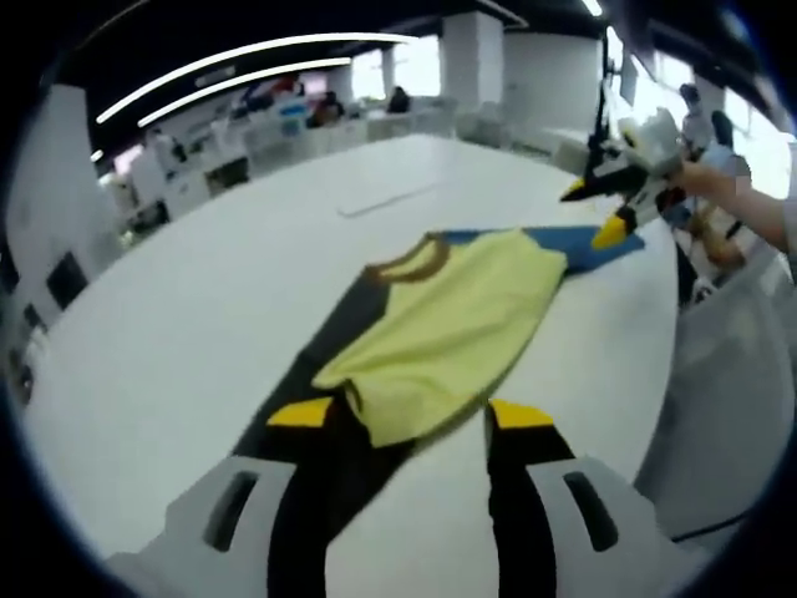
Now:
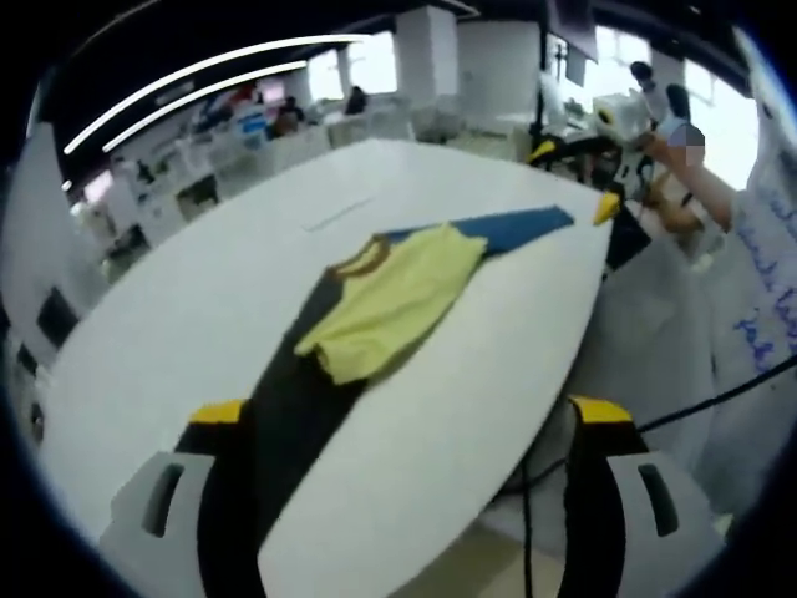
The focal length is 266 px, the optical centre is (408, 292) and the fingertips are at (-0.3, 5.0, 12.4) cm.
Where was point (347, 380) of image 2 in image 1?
[391, 440]
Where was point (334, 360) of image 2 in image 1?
[371, 406]
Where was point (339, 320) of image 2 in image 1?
[380, 343]
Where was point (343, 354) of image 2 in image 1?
[385, 398]
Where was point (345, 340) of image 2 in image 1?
[389, 375]
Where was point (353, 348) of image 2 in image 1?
[400, 388]
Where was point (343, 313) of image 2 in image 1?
[386, 332]
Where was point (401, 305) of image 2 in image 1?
[469, 329]
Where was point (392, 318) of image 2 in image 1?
[457, 346]
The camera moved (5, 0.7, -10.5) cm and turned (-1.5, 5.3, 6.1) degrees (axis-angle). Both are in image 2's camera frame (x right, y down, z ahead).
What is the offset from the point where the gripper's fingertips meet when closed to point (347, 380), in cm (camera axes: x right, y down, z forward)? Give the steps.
Same point in image 1: (391, 440)
Lens distortion: too large to triangulate
Depth ≈ 27.2 cm
Right of the camera ≈ -6.6 cm
Down from the camera ≈ 9.5 cm
From the fingertips = (right, down, depth) − fingertips = (-6.6, 9.5, 27.2) − (-0.3, 5.0, 12.4) = (-6.3, 4.5, 14.8) cm
Would closing now pinch that exact spot? no
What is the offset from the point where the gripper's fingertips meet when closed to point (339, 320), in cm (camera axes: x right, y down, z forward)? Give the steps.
Same point in image 1: (380, 343)
Lens distortion: too large to triangulate
Depth ≈ 35.7 cm
Right of the camera ≈ -9.5 cm
Down from the camera ≈ 3.9 cm
From the fingertips = (right, down, depth) − fingertips = (-9.5, 3.9, 35.7) − (-0.3, 5.0, 12.4) = (-9.2, -1.1, 23.3) cm
Would closing now pinch that exact spot? no
